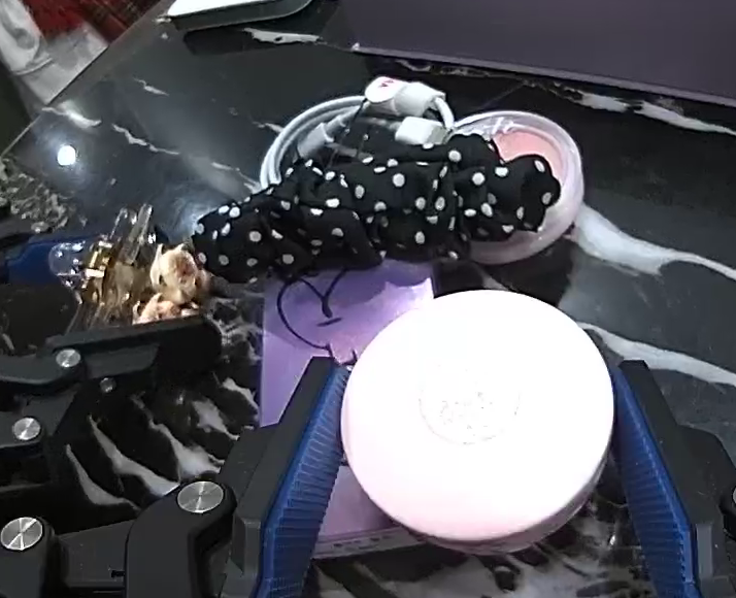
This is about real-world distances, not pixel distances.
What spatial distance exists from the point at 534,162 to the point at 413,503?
0.093 meters

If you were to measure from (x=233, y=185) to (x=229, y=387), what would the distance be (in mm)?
89

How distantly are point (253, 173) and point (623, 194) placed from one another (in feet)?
0.456

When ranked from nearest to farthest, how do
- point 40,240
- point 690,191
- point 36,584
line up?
point 36,584 < point 690,191 < point 40,240

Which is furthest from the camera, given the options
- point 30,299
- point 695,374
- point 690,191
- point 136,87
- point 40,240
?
point 136,87

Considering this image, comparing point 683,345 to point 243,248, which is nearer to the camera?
point 683,345

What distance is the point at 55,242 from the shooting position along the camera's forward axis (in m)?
0.201

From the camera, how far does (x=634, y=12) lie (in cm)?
17.1

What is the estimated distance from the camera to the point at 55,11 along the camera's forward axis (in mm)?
770

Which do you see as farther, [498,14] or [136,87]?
[136,87]

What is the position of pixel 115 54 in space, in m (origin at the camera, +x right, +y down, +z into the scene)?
(-0.170, -0.150, 0.370)

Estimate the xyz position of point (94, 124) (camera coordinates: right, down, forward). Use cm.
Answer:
(-15.5, -9.0, 32.1)

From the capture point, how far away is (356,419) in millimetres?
115

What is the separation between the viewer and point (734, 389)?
13.5 centimetres

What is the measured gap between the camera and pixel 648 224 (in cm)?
16.8

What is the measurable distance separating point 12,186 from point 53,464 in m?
0.243

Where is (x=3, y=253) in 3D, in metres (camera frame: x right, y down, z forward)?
(-0.128, -0.011, 0.196)

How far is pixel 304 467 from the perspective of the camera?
9.4cm

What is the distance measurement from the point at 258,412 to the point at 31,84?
2.757 ft

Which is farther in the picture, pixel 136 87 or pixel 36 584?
pixel 136 87

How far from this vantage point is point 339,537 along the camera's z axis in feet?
0.449

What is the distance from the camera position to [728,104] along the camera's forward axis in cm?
17.9

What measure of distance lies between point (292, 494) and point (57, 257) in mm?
154
